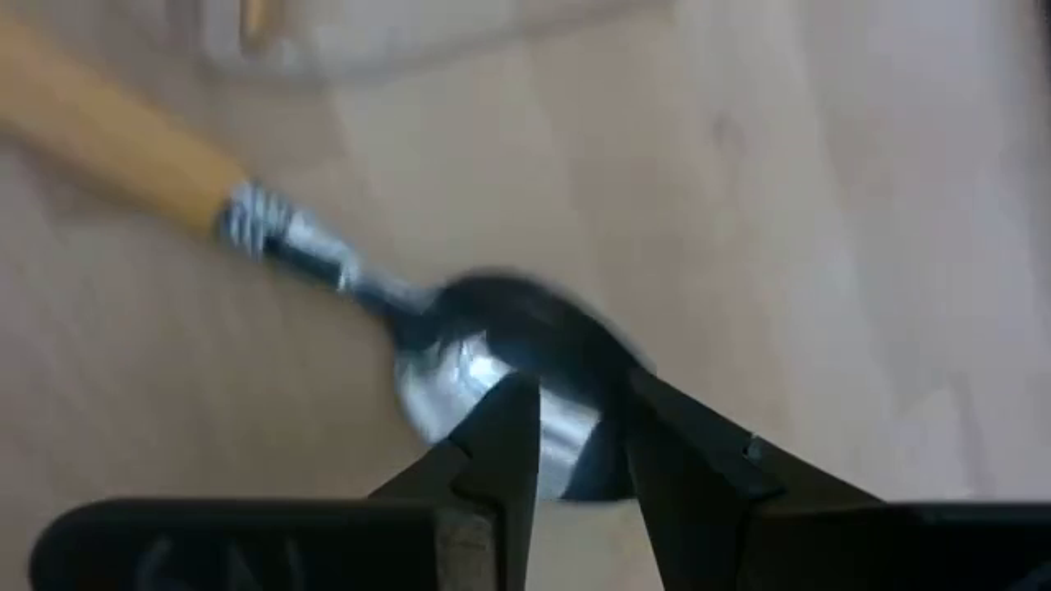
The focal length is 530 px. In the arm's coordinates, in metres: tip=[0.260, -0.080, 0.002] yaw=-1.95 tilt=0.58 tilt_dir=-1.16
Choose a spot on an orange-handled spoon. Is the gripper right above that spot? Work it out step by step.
Orange-handled spoon: pixel (329, 261)
Where the gripper would land: (558, 381)
Gap right in the picture ≈ -0.047 m
Gap up in the picture ≈ 0.024 m
Picture right, in the arm's axes = (cos(yaw), sin(yaw)) = (cos(-1.95), sin(-1.95)) = (-0.370, -0.929)
Picture up, in the arm's axes = (-sin(yaw), cos(yaw)) = (0.929, -0.370)
Move = gap right * picture right + gap up * picture up = -0.047 * (-0.370, -0.929) + 0.024 * (0.929, -0.370) = (0.040, 0.035) m
Target = tip + move = (0.260, -0.080) + (0.040, 0.035) = (0.300, -0.045) m
Distance to move = sqrt(0.040^2 + 0.035^2) = 0.053 m
Lined up (within 0.02 m)? 0.053 >= 0.02, so no
